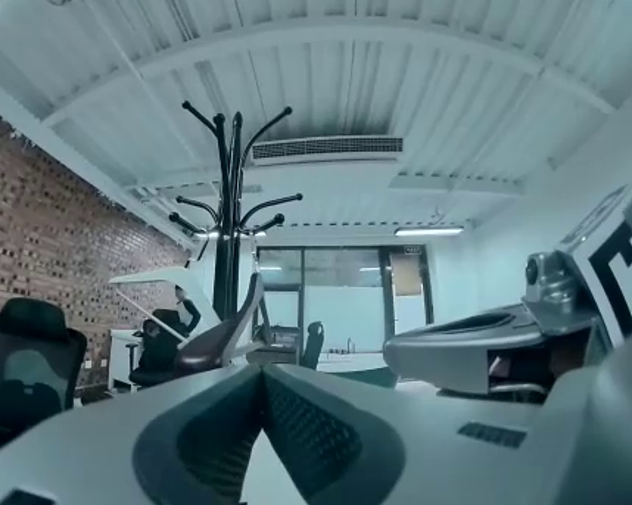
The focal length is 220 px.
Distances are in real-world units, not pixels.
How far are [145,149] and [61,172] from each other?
1.353 metres

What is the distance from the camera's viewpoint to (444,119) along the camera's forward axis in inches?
108.39

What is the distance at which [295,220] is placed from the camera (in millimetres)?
5753

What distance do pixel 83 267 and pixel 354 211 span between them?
5.532 m

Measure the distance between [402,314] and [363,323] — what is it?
1136 mm

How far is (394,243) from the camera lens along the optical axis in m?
6.600

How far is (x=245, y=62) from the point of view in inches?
72.22

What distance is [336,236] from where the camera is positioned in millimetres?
6189

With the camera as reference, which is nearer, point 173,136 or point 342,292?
point 173,136

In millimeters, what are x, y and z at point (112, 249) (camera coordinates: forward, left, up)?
(2945, 3534, 23)

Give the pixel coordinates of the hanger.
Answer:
(227, 231)

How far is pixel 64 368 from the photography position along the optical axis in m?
0.742

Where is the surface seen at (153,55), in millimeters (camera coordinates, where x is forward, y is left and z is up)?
(1408, 1505, 2035)

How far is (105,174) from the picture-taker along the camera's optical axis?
106.46 inches

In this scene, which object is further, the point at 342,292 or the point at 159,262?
the point at 342,292

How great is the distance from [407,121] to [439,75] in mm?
762

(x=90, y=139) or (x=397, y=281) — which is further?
(x=397, y=281)

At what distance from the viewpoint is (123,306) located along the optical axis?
3.157 metres
